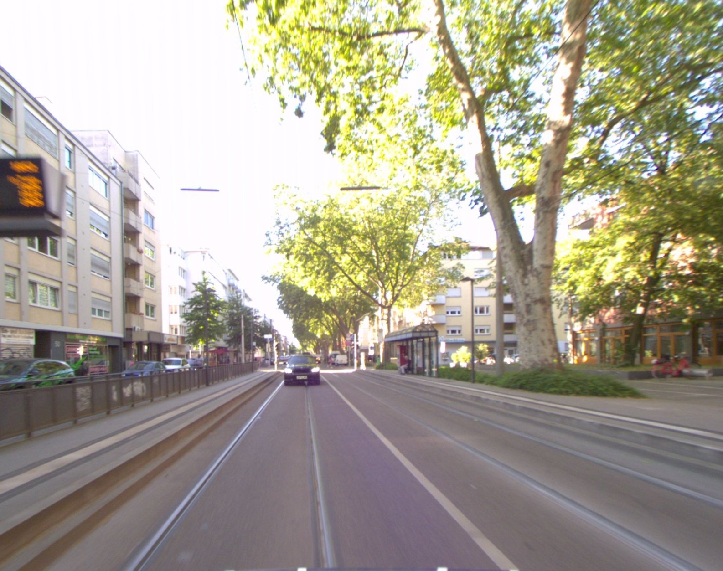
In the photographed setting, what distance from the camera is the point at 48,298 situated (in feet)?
66.4

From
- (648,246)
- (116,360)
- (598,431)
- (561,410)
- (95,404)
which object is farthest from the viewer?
(116,360)

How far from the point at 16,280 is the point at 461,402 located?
2038 centimetres

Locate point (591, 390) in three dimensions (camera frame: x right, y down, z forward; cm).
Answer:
(661, 316, 1287)

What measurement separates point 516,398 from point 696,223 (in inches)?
554

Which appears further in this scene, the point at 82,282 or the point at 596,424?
the point at 82,282

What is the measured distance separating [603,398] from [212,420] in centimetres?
1108

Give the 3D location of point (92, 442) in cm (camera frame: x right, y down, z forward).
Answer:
(-454, 260, 610)

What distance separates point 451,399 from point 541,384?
2.68 m

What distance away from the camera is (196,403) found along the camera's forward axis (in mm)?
11415

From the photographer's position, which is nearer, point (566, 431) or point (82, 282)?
point (566, 431)

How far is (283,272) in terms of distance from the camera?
5947 cm

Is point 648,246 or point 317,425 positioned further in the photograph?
point 648,246

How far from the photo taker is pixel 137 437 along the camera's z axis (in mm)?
6531

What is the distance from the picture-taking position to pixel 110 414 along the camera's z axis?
28.6 feet

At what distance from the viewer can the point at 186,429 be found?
7.14 metres

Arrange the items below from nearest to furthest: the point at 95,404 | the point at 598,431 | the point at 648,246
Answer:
the point at 598,431
the point at 95,404
the point at 648,246

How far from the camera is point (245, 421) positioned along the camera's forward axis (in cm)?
1010

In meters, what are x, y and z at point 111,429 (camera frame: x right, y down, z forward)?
(-4.99, 2.82, 7.31)

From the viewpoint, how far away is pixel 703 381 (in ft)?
63.9

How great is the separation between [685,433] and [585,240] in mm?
16813

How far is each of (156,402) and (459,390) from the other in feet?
34.5

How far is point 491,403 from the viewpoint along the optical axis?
1120 centimetres
